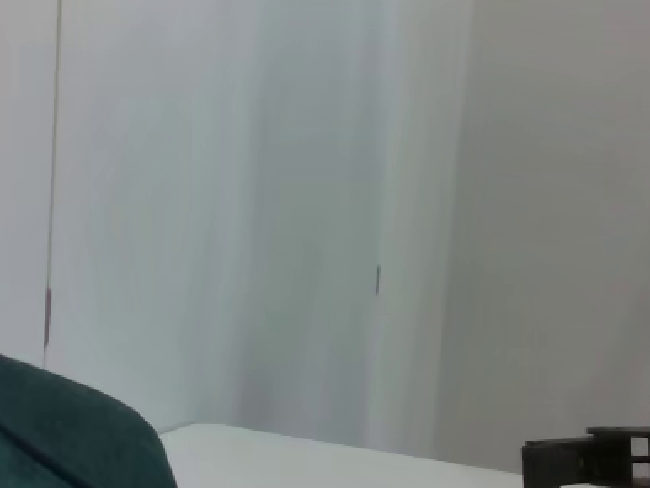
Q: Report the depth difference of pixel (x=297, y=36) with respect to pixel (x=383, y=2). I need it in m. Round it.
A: Looks like -0.2 m.
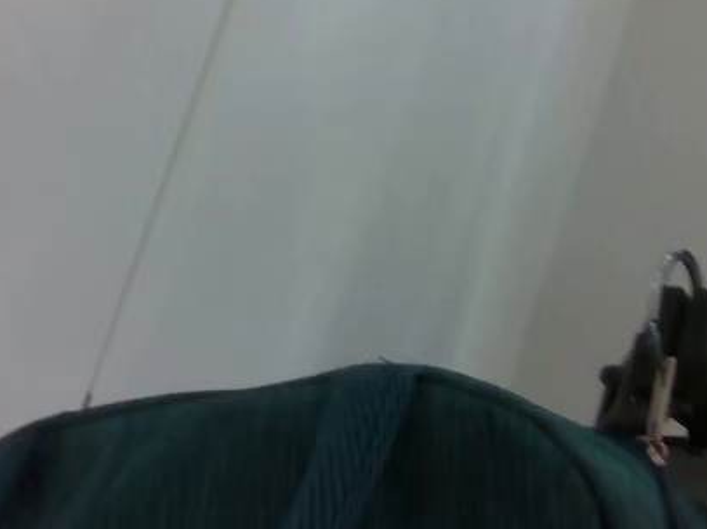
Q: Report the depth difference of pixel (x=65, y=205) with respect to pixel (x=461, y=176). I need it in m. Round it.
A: Looks like -0.5 m.
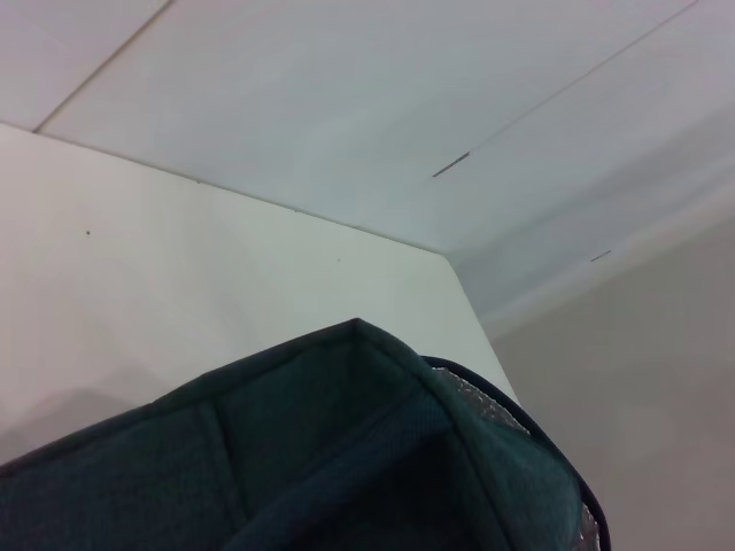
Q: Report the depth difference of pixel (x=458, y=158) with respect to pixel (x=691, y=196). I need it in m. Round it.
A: Looks like -0.4 m.
